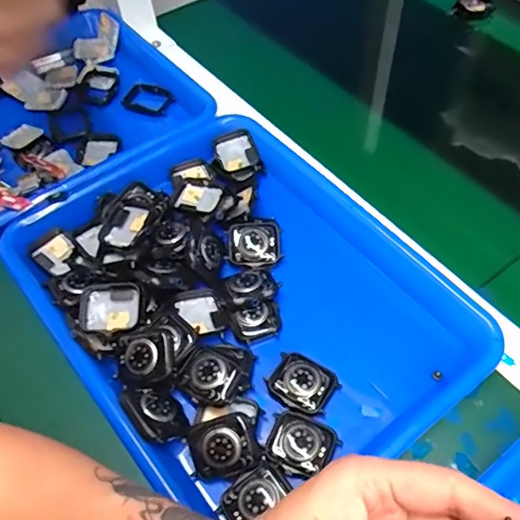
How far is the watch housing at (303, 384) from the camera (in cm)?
34.7
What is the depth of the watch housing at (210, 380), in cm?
34.0
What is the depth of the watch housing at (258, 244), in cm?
40.8
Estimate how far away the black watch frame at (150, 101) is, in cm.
51.9
